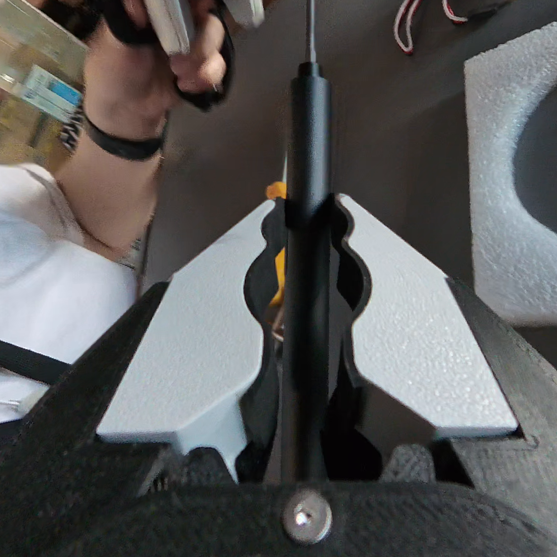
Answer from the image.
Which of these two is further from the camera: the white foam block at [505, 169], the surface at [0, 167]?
The surface at [0, 167].
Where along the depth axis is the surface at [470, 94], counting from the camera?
15.6 cm.
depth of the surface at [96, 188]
37.5 cm.
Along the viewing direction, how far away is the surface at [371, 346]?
7.9 cm.
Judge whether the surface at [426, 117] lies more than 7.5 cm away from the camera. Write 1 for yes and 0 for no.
1
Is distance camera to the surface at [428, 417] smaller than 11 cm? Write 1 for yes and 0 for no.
1
